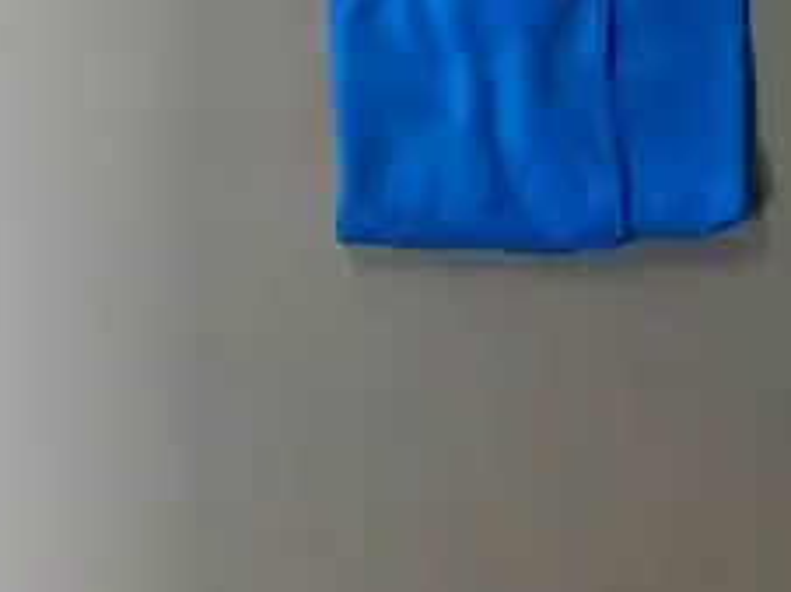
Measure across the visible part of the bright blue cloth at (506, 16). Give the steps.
Physical size ≈ 17.1 cm
Endpoints: (329, 23), (746, 7)
Size in the image = √((746 - 329)² + (23 - 7)²) = 417 px
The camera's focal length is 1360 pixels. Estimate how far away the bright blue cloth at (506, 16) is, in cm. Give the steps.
Depth = focal length × physical size / size in the image = 1360 × 17.1 / 417 = 55.8 cm
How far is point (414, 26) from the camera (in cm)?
55.4
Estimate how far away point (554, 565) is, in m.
0.60
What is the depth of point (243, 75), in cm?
56.7
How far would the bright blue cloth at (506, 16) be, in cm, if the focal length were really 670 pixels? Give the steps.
Depth = focal length × physical size / size in the image = 670 × 17.1 / 417 = 27.5 cm
